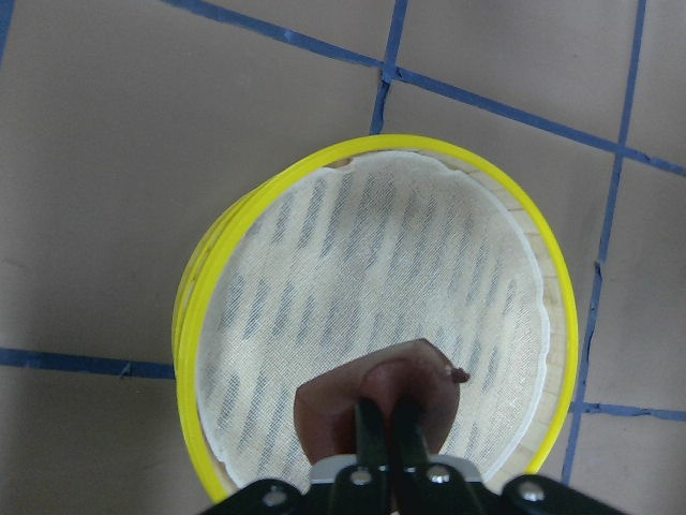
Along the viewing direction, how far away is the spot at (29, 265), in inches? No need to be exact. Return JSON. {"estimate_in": 12}
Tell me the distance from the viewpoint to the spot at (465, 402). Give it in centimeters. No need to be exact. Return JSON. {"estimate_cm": 30}
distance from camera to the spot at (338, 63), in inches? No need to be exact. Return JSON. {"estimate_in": 14}
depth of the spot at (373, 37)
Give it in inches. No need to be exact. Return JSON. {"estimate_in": 15}
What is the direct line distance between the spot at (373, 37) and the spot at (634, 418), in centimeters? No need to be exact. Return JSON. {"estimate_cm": 42}
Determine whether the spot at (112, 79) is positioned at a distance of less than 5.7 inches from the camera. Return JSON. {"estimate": false}
